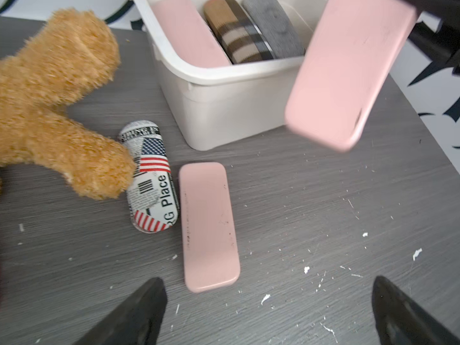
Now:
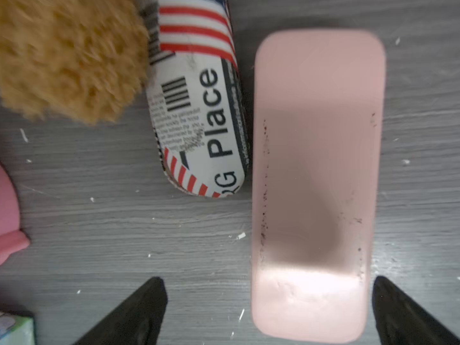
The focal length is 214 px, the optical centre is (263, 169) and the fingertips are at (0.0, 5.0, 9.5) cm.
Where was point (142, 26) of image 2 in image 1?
[134, 163]
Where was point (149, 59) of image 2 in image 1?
[133, 175]
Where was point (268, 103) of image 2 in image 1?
[186, 186]
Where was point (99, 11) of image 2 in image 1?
[127, 158]
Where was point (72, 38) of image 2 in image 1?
[119, 165]
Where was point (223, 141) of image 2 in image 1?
[168, 199]
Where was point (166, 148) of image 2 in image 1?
[137, 210]
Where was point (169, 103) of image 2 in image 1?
[141, 190]
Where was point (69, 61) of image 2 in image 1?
[115, 172]
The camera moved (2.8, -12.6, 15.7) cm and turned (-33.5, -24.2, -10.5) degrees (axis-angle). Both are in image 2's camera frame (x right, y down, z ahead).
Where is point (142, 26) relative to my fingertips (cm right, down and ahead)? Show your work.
Same point in image 1: (134, 163)
Lens distortion: small
Corrected for the turn = (134, 163) rotated by (33.5, 24.2, 10.5) degrees = (239, 11)
Parallax in x = 239 − 142 = 97 px
Pixels from centre = 239 − 263 = -24 px
Depth = (focal length × move right − pixels from centre × move ahead) ÷ parallax = (214 × 2.8 − (-24) × 15.7) ÷ 97 = (599.2 − (-376.8)) ÷ 97 = 976 ÷ 97 = 10.1 cm
Right of the camera ≈ -5.7 cm
Down from the camera ≈ -6.4 cm
From the fingertips = (right, down, depth) − fingertips = (-5.7, -6.4, 10.1) − (0.0, 5.0, 9.5) = (-5.7, -11.4, 0.6) cm
If I closed now, would that point be between the fingertips? no
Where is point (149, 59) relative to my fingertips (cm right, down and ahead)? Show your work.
Same point in image 1: (133, 175)
Lens distortion: small
Corrected for the turn = (133, 175) rotated by (33.5, 24.2, 10.5) degrees = (238, 27)
Parallax in x = 238 − 149 = 89 px
Pixels from centre = 238 − 263 = -25 px
Depth = (focal length × move right − pixels from centre × move ahead) ÷ parallax = (214 × 2.8 − (-25) × 15.7) ÷ 89 = (599.2 − (-392.5)) ÷ 89 = 991.7 ÷ 89 = 11.1 cm
Right of the camera ≈ -5.9 cm
Down from the camera ≈ -5.3 cm
From the fingertips = (right, down, depth) − fingertips = (-5.9, -5.3, 11.1) − (0.0, 5.0, 9.5) = (-5.9, -10.3, 1.6) cm
If I closed now, would that point be between the fingertips? no
